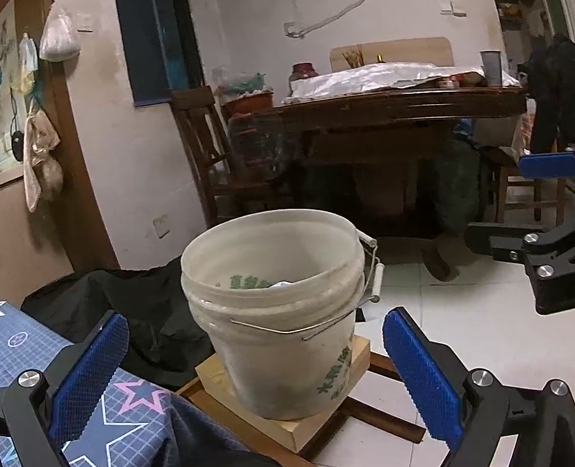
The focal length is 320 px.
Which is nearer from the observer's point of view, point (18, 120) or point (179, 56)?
point (18, 120)

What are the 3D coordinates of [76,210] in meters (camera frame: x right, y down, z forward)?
(-0.801, -0.079, 1.028)

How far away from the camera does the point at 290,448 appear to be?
0.453m

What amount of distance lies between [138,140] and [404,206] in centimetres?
117.8

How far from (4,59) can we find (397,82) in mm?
1764

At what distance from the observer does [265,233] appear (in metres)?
0.543

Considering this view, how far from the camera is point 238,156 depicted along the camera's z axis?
73.82 inches

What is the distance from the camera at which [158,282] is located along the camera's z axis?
1.165m

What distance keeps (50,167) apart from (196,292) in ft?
3.121

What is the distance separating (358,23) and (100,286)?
1.899m

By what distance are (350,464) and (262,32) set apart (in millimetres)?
2214

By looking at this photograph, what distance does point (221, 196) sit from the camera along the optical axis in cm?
173.6

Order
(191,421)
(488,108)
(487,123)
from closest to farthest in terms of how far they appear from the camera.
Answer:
1. (191,421)
2. (488,108)
3. (487,123)

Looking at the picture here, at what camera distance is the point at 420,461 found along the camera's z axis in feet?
1.816

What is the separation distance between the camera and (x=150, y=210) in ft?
4.360

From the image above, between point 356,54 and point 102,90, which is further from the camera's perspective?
point 356,54

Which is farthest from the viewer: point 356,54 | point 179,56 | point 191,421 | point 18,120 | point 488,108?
point 179,56

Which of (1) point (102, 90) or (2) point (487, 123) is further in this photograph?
(2) point (487, 123)

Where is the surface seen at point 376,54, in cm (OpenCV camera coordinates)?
(54.6, -102.7, 159.8)

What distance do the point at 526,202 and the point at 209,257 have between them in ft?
5.022

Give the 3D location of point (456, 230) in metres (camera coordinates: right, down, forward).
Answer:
(0.819, -0.003, 1.389)

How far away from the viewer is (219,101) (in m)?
1.825

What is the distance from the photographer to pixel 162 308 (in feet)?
3.408
